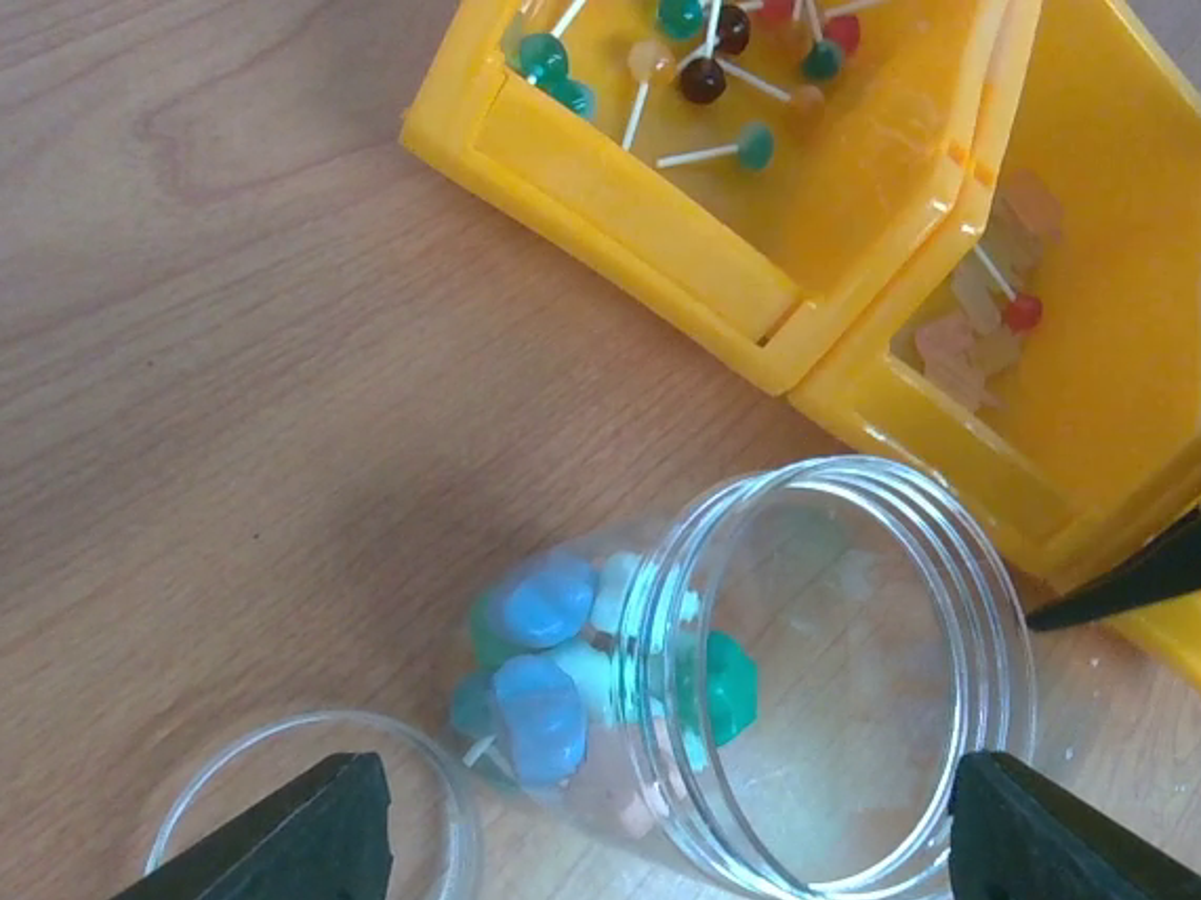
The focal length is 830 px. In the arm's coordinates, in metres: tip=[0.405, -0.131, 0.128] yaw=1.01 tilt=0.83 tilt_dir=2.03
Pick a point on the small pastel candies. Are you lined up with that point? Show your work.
Small pastel candies: at (543, 705)
Going straight down, the gripper lands at: (425, 759)
Gap right in the image ≈ 0.008 m
Gap up in the image ≈ 0.012 m
Image right, in the arm's axes = (cos(yaw), sin(yaw)) = (cos(1.01), sin(1.01)) = (0.532, 0.847)
Image up, in the arm's axes = (-sin(yaw), cos(yaw)) = (-0.847, 0.532)
Move = gap right × image right + gap up × image up = 0.008 × (0.532, 0.847) + 0.012 × (-0.847, 0.532) = (-0.006, 0.013) m
Target = tip + move = (0.405, -0.131) + (-0.006, 0.013) = (0.399, -0.118) m
Length of the move = √((-0.006)² + 0.013²) = 0.014 m
Lined up (within 0.02 m)? 0.014 < 0.02, so yes
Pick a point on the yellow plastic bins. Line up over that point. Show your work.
Yellow plastic bins: at (632, 221)
Going straight down, the gripper lands at: (425, 759)
Gap right in the image ≈ 0.031 m
Gap up in the image ≈ 0.129 m
Image right, in the arm's axes = (cos(yaw), sin(yaw)) = (cos(1.01), sin(1.01)) = (0.532, 0.847)
Image up, in the arm's axes = (-sin(yaw), cos(yaw)) = (-0.847, 0.532)
Move = gap right × image right + gap up × image up = 0.031 × (0.532, 0.847) + 0.129 × (-0.847, 0.532) = (-0.093, 0.095) m
Target = tip + move = (0.405, -0.131) + (-0.093, 0.095) = (0.312, -0.036) m
Length of the move = √((-0.093)² + 0.095²) = 0.133 m
Lined up before the move (within 0.02 m)? 0.133 ≥ 0.02, so no
